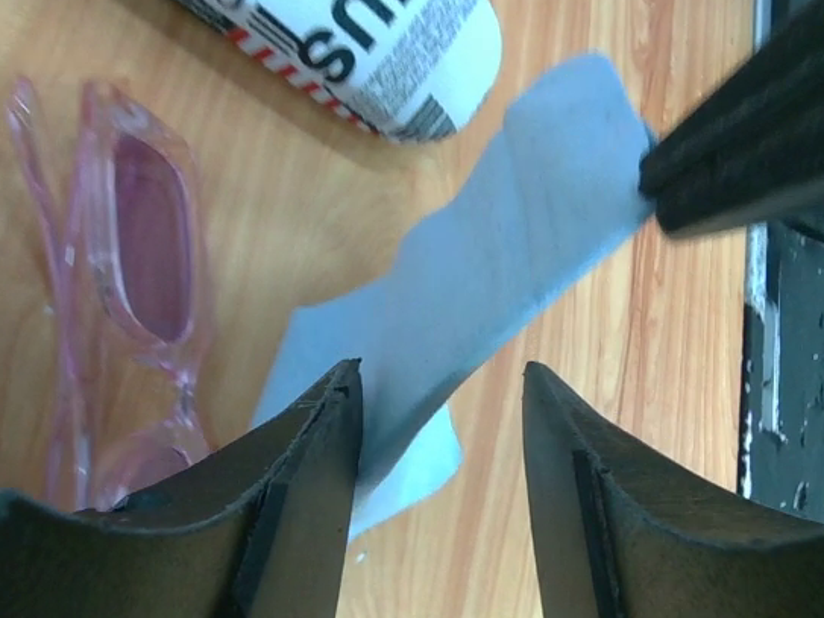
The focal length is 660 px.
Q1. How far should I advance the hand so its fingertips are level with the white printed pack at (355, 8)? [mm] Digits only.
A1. 97

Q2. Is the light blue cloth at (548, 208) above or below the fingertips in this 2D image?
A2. above

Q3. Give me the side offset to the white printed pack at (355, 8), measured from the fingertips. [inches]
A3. 0.9 left

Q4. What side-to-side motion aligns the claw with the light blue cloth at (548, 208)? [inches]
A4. 0.8 right

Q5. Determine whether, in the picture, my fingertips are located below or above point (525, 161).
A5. below

